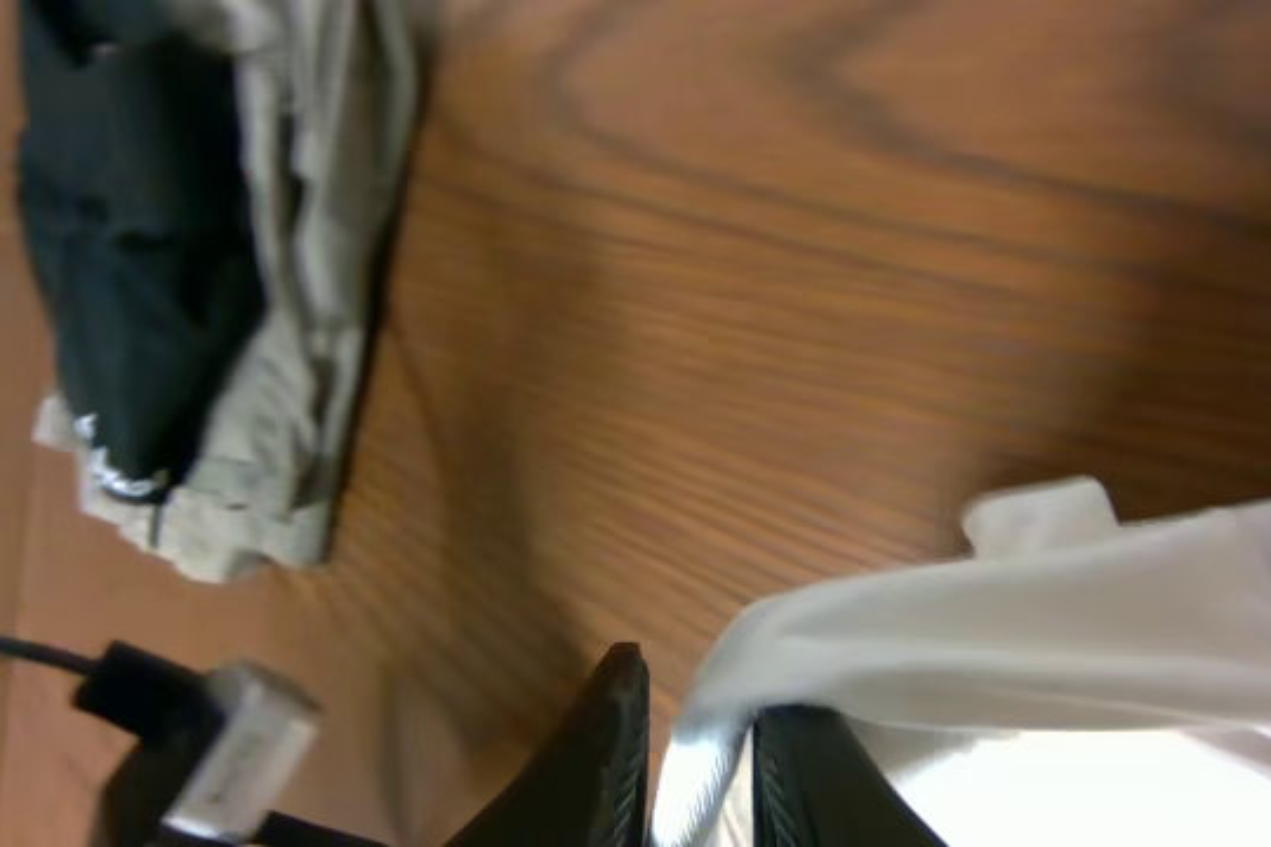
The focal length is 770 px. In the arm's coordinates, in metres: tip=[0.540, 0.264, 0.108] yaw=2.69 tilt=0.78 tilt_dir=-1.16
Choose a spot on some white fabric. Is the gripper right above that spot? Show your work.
White fabric: pixel (1243, 627)
Where the gripper would land: (980, 583)
Error right in the picture ≈ 0.053 m
Error up in the picture ≈ -0.003 m
Picture right, in the arm's axes = (cos(yaw), sin(yaw)) = (cos(2.69), sin(2.69)) = (-0.900, 0.436)
Picture up, in the arm's axes = (-sin(yaw), cos(yaw)) = (-0.436, -0.900)
Move = error right * picture right + error up * picture up = 0.053 * (-0.900, 0.436) + (-0.003) * (-0.436, -0.900) = (-0.046, 0.026) m
New position = tip + move = (0.540, 0.264) + (-0.046, 0.026) = (0.494, 0.290) m
Length of the move = sqrt((-0.046)^2 + 0.026^2) = 0.053 m
Lined up (within 0.02 m)? 0.053 >= 0.02, so no
